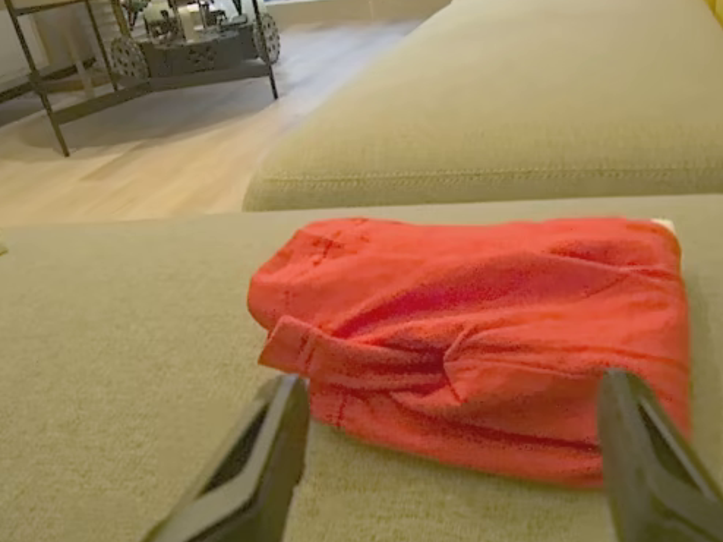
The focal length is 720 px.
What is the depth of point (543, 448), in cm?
24.5
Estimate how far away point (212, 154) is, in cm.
204.4
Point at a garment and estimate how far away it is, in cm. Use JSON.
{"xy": [448, 327], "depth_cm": 26.0}
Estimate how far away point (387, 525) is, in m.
0.249
